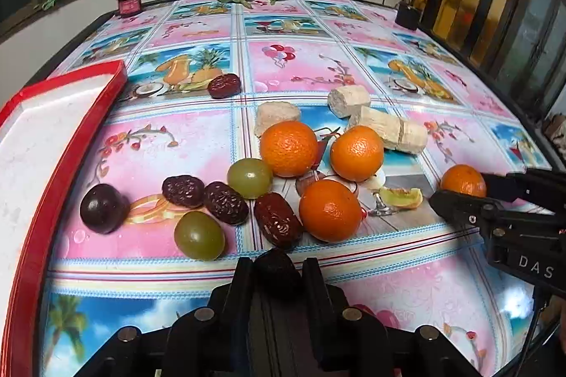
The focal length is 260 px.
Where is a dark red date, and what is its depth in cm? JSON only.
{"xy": [278, 271], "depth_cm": 11.2}
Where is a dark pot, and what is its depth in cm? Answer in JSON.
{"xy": [408, 15], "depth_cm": 42.3}
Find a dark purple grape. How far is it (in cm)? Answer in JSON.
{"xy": [102, 208], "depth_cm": 11.9}
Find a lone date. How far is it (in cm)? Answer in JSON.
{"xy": [224, 85], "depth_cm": 20.1}
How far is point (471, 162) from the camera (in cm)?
19.4
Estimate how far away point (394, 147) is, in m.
0.175
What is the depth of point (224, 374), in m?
0.095
